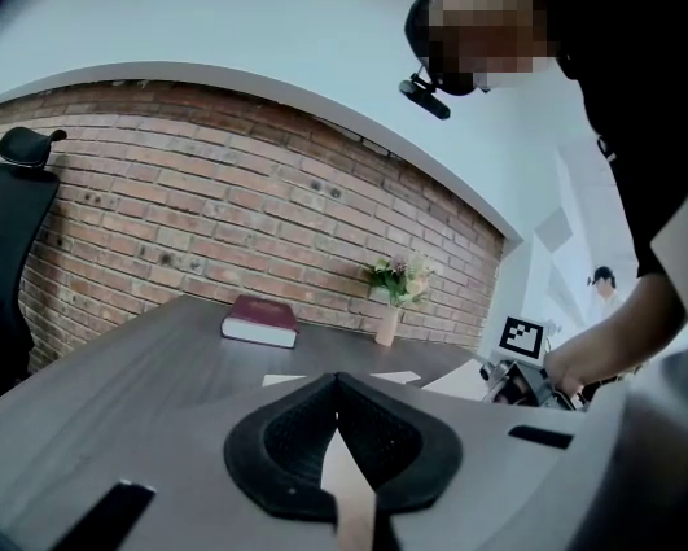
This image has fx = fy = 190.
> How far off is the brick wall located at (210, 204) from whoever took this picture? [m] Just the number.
0.497
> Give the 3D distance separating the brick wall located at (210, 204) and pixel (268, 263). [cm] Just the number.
25.7
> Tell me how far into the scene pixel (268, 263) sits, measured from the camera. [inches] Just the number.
22.7
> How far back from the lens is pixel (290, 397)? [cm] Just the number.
7.7
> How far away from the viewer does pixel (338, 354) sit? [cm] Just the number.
44.2
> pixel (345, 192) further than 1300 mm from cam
No.
